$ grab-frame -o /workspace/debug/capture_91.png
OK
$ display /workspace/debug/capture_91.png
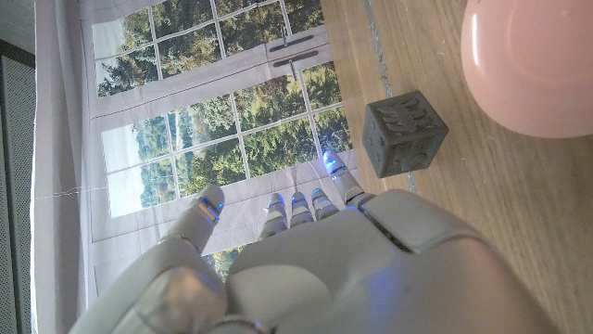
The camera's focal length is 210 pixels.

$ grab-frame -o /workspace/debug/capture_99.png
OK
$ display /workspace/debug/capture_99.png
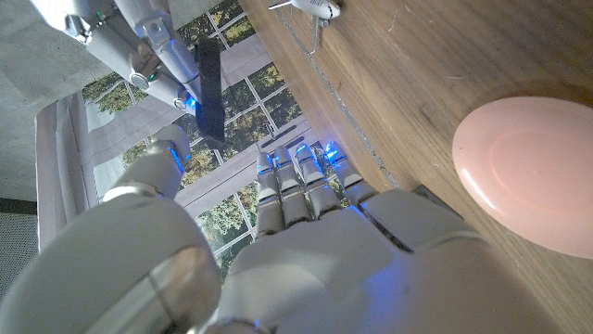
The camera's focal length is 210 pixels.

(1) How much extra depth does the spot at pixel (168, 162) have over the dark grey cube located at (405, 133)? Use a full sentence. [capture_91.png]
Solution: With the dark grey cube located at (405, 133) set to zero depth, the spot at pixel (168, 162) sits at 14.9 in.
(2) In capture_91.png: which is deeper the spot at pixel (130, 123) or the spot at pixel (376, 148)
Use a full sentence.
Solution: Of the spot at pixel (130, 123) and the spot at pixel (376, 148), the more remote from the camera is the spot at pixel (130, 123).
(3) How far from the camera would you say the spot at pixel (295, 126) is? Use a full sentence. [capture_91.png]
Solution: Measured from the camera, the spot at pixel (295, 126) is 21.6 in away.
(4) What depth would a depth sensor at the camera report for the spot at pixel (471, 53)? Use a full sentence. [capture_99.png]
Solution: The spot at pixel (471, 53) sits 5.4 in from the camera.
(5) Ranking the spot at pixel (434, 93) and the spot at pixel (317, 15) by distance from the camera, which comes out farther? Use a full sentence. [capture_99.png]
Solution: Measured from the camera, the farther of the spot at pixel (434, 93) and the spot at pixel (317, 15) is the spot at pixel (317, 15).
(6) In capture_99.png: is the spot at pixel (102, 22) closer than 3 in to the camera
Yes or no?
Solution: no
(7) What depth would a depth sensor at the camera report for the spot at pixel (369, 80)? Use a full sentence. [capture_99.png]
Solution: The range from the camera to the spot at pixel (369, 80) is 10.0 in.
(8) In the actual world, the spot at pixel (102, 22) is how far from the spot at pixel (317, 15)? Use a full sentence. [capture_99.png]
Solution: The Euclidean distance from the spot at pixel (102, 22) to the spot at pixel (317, 15) measures 8.7 in.
